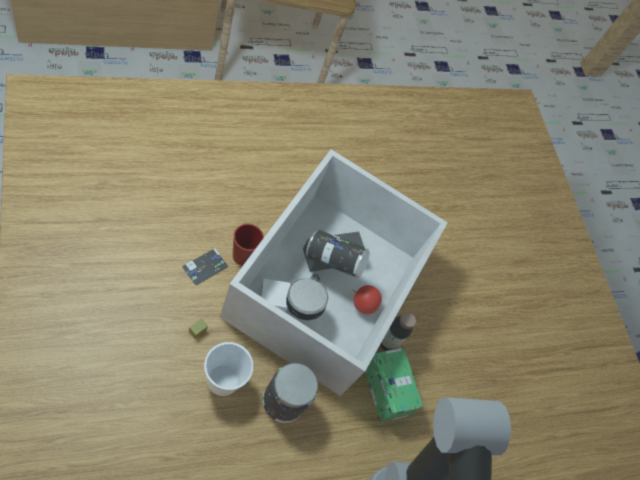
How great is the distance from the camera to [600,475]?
4.750 ft

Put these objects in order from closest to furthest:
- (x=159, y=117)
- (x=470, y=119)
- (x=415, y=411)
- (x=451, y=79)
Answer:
(x=415, y=411) < (x=159, y=117) < (x=470, y=119) < (x=451, y=79)

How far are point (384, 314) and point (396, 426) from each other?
0.759ft

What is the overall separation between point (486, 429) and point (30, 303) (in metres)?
0.895

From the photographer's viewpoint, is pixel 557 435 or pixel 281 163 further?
pixel 281 163

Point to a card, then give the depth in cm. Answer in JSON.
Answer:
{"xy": [205, 266], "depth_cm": 145.1}

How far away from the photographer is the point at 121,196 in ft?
4.861

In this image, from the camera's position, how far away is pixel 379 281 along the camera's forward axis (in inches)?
60.52

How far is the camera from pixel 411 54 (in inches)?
113.08

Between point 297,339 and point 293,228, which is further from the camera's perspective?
point 293,228

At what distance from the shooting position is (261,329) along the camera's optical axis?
1343 mm

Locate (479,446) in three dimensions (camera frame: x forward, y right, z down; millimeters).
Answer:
(987, 235, 304)

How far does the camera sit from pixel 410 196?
66.09 inches

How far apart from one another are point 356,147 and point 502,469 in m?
0.831

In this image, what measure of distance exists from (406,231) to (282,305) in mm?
346

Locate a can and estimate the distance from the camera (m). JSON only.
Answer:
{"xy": [337, 253], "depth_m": 1.391}

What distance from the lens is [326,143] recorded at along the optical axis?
1.693 m

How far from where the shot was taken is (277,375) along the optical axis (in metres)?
1.250

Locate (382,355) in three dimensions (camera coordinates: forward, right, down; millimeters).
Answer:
(1372, 128, 236)
